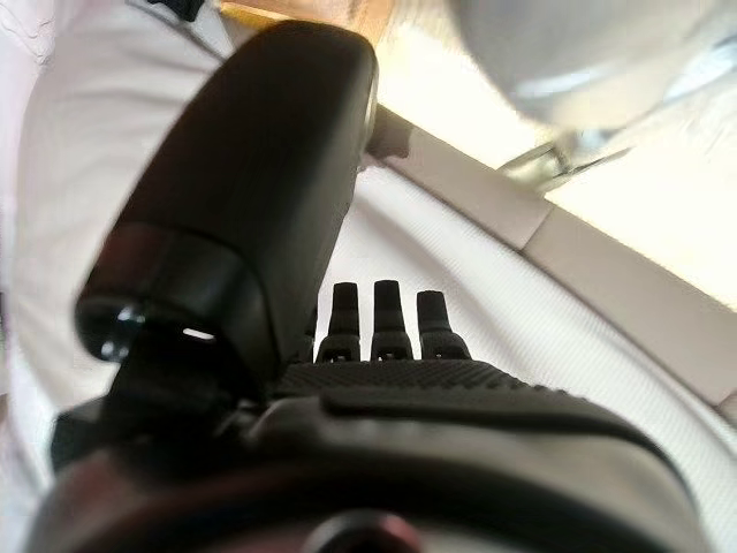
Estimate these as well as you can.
[request] Which of the surface at x=723, y=484 or the surface at x=118, y=63 is the shorter distance from the camera?
[reply] surface at x=723, y=484
[request] Distance between the surface at x=468, y=285 and the surface at x=73, y=100 please
(in centimetres) A rough figure will do.
[reply] 56
[request] The surface at x=73, y=100 is how far from the camera? (in centimetres) A rough figure will do.
[reply] 47
[request] Compute the depth of the surface at x=460, y=292 in camera coordinates. (in centimetres) A rough figure will do.
[reply] 31
[request] Has the surface at x=468, y=285 got more than 60 centimetres of space between it and the camera?
[reply] no
[request] What's the camera depth reading for the surface at x=524, y=347? (in centimetres) A rough figure will do.
[reply] 29
[request] The surface at x=524, y=347 to the surface at x=460, y=292, how far? (in centimetres) A rough figure will do.
[reply] 7
